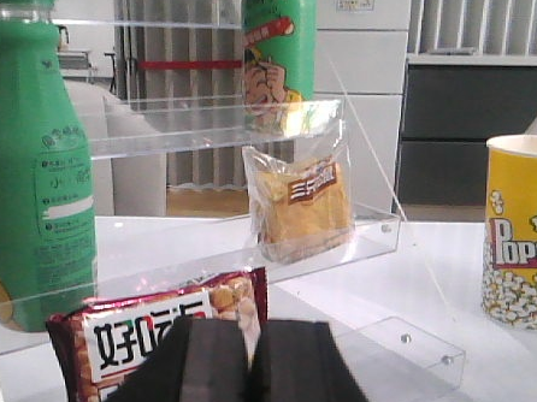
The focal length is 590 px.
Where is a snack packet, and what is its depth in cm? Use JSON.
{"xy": [301, 212], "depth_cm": 45.7}
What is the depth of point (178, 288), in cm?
37.4
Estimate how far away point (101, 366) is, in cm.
33.1
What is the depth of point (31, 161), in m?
0.34
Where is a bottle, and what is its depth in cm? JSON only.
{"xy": [30, 148], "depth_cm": 33.5}
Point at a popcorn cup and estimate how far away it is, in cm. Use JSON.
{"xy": [525, 277], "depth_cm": 57.5}
